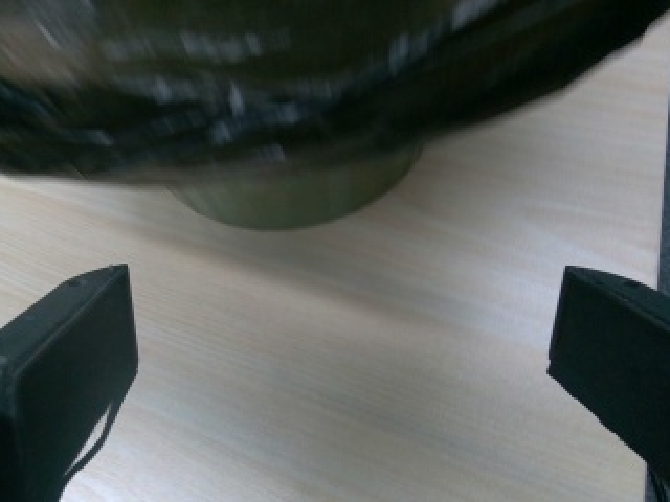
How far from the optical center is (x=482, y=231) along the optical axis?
0.22 metres

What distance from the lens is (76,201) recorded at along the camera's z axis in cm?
23.8

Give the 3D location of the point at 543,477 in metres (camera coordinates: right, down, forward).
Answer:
(0.075, 0.082, 0.169)

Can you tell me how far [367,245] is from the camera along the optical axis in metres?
0.22

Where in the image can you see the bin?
(266, 84)

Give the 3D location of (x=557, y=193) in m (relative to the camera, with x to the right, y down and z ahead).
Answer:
(0.105, -0.027, 0.224)

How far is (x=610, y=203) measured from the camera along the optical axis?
0.22 m

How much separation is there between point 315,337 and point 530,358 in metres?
0.09

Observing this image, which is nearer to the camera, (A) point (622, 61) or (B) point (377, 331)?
(B) point (377, 331)

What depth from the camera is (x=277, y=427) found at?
18.1 centimetres

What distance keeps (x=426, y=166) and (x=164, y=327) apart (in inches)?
5.90

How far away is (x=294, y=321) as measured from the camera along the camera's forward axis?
0.660 ft

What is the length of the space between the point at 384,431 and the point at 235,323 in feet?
0.26

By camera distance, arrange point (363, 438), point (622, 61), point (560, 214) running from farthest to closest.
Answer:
point (622, 61) > point (560, 214) > point (363, 438)

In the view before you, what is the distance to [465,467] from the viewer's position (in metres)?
0.17

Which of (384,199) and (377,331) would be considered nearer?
(377,331)

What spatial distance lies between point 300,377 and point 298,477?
3.8 cm

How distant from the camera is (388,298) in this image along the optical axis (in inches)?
8.03
